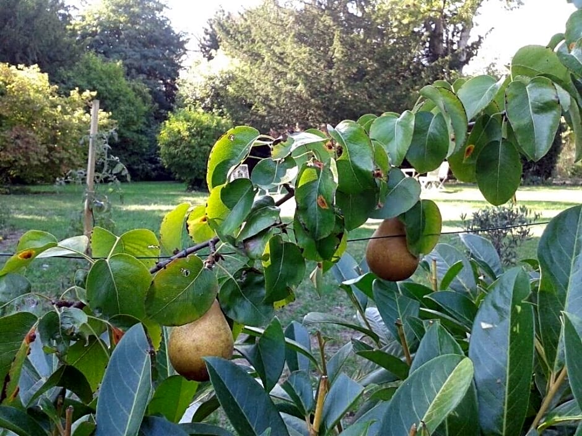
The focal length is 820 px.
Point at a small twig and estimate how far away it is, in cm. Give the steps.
Location: (213, 240)
Endpoints: (150, 272), (293, 192)
Apparent span = √((293 - 150)² + (272 - 192)²) = 164 px
Physical span ≈ 17.9 cm
Depth = focal length × physical span / apparent span = 820 × 17.9 / 164 = 89.5 cm
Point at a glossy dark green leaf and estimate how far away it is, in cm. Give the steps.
Location: (534, 115)
Endpoints: (531, 79), (537, 160)
Apparent span = √((537 - 531)² + (160 - 79)²) = 81 px
Physical span ≈ 9.0 cm
Depth = focal length × physical span / apparent span = 820 × 9.0 / 81 = 91.1 cm
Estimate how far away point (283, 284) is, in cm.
89.1
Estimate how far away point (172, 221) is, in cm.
95.1
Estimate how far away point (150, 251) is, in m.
0.95
